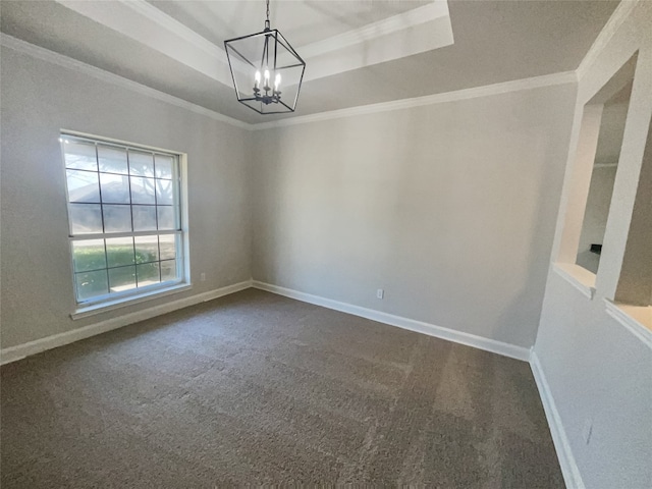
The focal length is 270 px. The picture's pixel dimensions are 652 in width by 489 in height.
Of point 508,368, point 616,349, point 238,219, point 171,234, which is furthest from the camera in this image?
point 238,219

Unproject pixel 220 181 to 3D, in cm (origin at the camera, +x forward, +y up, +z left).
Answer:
(400, 94, 158)

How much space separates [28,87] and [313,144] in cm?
281

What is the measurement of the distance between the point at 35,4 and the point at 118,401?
276 centimetres

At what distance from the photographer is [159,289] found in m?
3.49

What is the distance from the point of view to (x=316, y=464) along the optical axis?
4.98 ft

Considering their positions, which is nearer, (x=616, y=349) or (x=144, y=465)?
(x=616, y=349)

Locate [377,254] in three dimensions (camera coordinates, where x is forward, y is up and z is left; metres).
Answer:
(3.46, -0.13, -0.67)

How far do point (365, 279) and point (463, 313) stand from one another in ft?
3.96

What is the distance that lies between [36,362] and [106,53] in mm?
2764

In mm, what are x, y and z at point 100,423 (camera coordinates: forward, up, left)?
(1730, -1159, 1462)

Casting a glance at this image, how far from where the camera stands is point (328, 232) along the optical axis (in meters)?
3.84

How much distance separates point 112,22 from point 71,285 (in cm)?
239

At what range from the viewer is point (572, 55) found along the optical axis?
6.77ft

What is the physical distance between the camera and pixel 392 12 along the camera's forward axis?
7.03 feet

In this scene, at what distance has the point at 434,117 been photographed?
294cm

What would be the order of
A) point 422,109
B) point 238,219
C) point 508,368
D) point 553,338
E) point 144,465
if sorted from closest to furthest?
point 144,465 < point 553,338 < point 508,368 < point 422,109 < point 238,219

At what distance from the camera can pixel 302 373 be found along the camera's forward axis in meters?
2.33

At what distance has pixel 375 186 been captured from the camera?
133 inches

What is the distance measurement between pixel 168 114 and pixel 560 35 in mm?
3835

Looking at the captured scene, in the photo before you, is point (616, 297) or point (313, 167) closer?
point (616, 297)

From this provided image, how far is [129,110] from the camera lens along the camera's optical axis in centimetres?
292

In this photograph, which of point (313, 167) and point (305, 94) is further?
point (313, 167)
